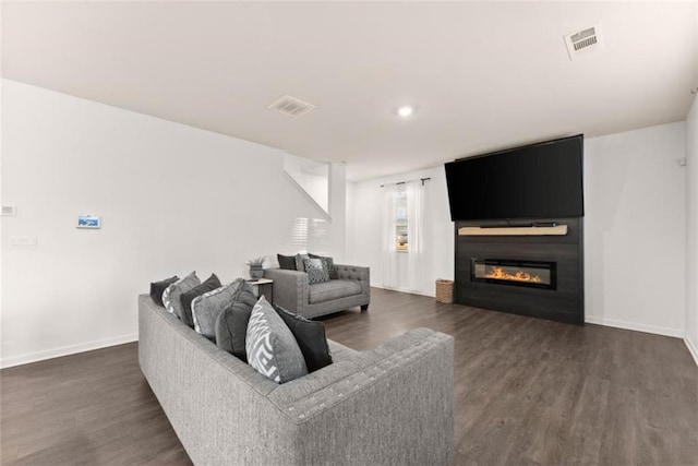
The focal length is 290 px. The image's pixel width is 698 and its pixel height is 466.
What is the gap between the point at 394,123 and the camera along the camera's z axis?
3.53 meters

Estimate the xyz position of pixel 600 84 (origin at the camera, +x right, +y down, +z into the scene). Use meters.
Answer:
(2.27, -1.34, 2.62)

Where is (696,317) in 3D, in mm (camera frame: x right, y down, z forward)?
(3364, 813, 2811)

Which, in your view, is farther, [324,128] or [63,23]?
[324,128]

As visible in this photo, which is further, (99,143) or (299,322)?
(99,143)

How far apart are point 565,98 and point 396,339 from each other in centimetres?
307

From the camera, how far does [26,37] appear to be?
2.05 metres

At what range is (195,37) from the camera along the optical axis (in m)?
2.04

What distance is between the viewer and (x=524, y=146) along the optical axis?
4.27 m

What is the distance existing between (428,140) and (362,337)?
2818 mm

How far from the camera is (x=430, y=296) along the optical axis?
18.6ft

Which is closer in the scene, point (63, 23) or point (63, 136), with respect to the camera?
point (63, 23)

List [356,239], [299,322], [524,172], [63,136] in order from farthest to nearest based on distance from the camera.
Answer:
[356,239]
[524,172]
[63,136]
[299,322]

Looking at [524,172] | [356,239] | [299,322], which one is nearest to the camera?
[299,322]

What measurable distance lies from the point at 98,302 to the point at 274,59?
301 cm

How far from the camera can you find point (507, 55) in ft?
7.23

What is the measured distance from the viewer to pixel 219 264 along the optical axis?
395cm

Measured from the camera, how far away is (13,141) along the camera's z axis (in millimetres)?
2631

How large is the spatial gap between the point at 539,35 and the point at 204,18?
2234mm

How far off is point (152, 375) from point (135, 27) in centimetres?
234

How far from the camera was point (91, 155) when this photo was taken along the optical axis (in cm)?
301

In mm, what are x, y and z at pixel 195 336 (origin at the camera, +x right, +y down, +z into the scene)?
(-741, 501, 1403)

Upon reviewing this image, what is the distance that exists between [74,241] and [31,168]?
0.75 metres
